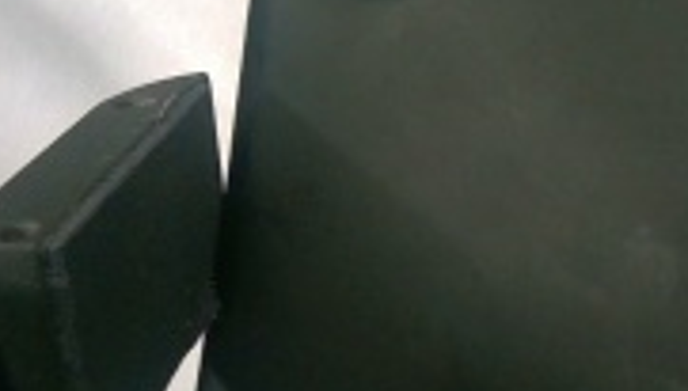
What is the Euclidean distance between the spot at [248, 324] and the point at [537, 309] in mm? 32 millimetres.
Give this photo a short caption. Dark surfaces against a pale background
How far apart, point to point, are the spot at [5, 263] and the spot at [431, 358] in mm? 43 millimetres.
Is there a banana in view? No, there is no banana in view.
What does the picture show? A blurry close-up shows a dark, angular block-like part at the left beside a large, dark, flat surface, with a pale background behind them.
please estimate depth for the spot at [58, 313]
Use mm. 71 millimetres.
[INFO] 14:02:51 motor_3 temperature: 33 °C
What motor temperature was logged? 33 °C
